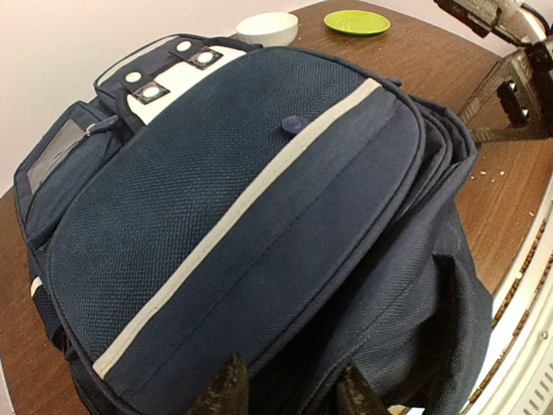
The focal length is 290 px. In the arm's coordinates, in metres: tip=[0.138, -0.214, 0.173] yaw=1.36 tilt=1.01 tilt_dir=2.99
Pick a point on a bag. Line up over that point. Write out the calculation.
Bag: pixel (290, 246)
Where the gripper would land: (303, 379)
Gap right in the image ~ 0.001 m
Gap up in the image ~ 0.048 m
Image right, in the arm's axes = (cos(yaw), sin(yaw)) = (cos(1.36), sin(1.36)) = (0.209, 0.978)
Image up, in the arm's axes = (-sin(yaw), cos(yaw)) = (-0.978, 0.209)
Move = gap right * image right + gap up * image up = 0.001 * (0.209, 0.978) + 0.048 * (-0.978, 0.209) = (-0.047, 0.011) m
Target = tip + move = (0.138, -0.214) + (-0.047, 0.011) = (0.091, -0.203) m
Distance to move = sqrt((-0.047)**2 + 0.011**2) = 0.048 m
Lined up to begin with (within 0.02 m)? 0.048 >= 0.02, so no
